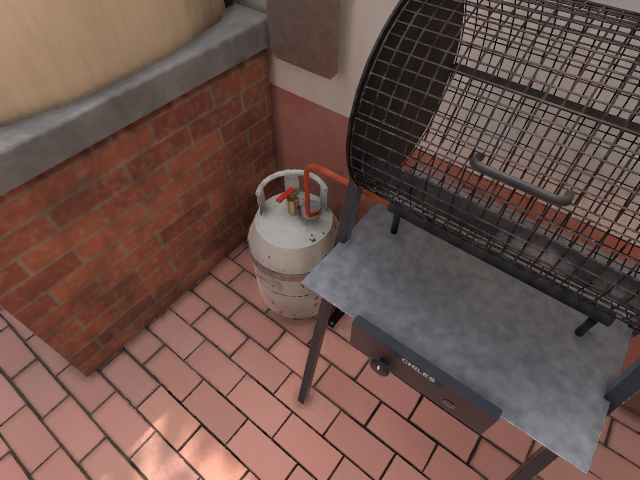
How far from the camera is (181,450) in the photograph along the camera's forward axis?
1.236 meters

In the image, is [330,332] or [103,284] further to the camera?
[330,332]

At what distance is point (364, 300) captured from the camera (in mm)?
800

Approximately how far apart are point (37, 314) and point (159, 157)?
1.761ft

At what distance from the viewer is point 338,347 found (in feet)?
4.737

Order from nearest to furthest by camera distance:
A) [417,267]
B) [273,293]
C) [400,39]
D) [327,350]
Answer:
[400,39], [417,267], [273,293], [327,350]

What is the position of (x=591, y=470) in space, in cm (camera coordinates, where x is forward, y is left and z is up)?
(120.1, -80.1, -68.0)

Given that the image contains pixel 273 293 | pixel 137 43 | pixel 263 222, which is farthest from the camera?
pixel 273 293

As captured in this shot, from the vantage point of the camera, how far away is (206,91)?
1.191 meters

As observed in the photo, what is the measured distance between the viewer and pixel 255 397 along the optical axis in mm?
1334

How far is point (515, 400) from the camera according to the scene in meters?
0.679

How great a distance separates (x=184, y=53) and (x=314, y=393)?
1083mm

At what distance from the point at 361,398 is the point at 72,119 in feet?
3.691

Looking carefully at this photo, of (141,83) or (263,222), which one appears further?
(263,222)

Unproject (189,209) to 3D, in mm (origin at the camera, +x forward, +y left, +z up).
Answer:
(1377, 442, 103)

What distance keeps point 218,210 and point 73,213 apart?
532 mm

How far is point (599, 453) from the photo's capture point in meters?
1.229

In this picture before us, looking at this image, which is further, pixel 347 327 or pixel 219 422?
pixel 347 327

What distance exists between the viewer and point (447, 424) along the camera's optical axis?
50.44 inches

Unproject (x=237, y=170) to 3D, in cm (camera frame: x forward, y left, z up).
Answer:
(148.0, 30.0, 25.3)

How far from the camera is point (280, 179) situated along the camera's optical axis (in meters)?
1.739

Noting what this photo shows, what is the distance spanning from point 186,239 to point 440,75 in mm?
1029

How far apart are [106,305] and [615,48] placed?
1.443m
